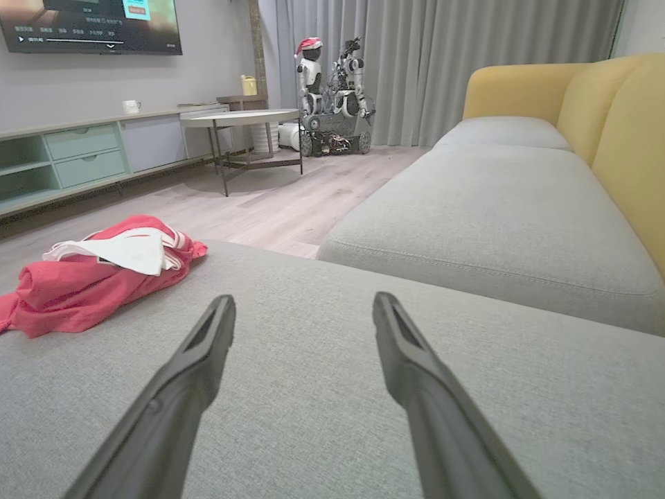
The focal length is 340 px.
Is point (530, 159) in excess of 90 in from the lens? No
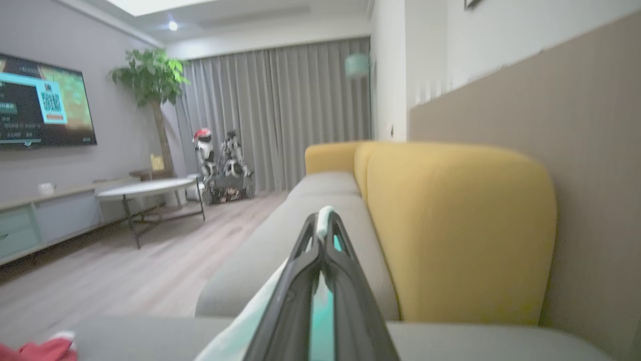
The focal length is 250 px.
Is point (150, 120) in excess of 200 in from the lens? No
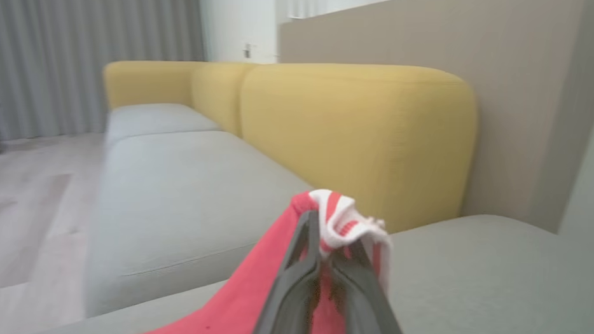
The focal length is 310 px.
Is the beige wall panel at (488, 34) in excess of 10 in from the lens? Yes
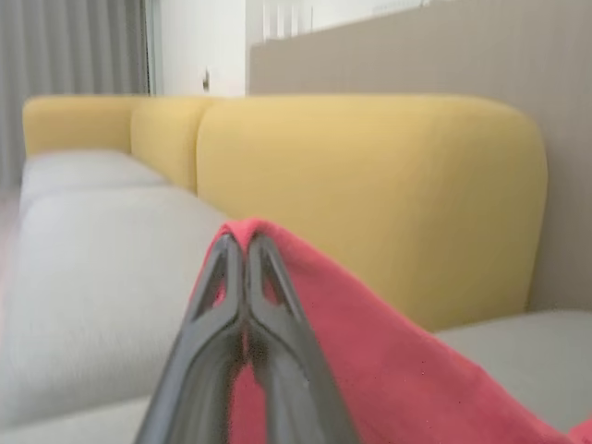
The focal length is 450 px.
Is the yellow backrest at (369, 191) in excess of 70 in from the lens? No
